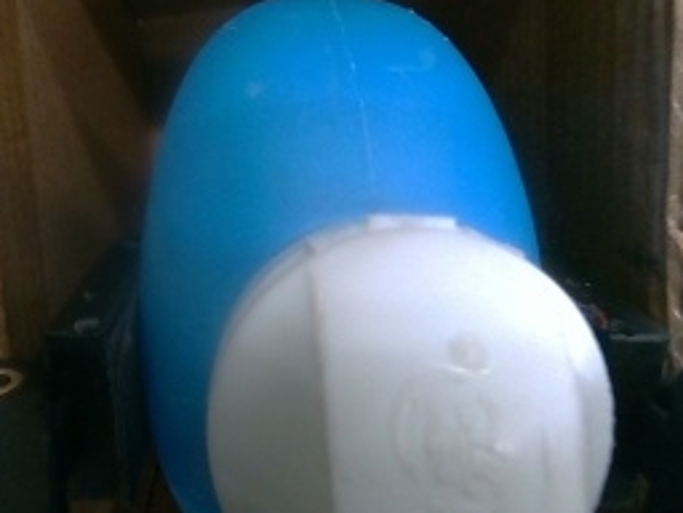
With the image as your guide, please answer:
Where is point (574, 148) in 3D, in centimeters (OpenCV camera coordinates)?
(3.4, -1.6, 8.9)

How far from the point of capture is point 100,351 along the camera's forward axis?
0.215ft

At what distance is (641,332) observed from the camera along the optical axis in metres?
0.072

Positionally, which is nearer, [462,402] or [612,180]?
[462,402]

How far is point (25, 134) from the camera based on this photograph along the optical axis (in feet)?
0.282

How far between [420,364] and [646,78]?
55 mm

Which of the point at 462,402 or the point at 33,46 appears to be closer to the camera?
the point at 462,402

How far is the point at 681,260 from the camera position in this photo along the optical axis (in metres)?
0.082

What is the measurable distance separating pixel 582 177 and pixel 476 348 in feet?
0.124

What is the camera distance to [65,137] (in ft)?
0.344

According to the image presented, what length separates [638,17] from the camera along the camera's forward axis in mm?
83

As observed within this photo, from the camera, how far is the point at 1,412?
59 millimetres

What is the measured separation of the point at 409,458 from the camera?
0.054 metres

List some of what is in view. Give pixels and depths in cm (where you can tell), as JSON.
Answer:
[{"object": "blue bottle", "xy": [332, 166]}, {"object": "white cap", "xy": [412, 380], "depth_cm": 5.5}]

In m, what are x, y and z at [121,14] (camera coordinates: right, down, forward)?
(-0.070, -0.077, 0.174)
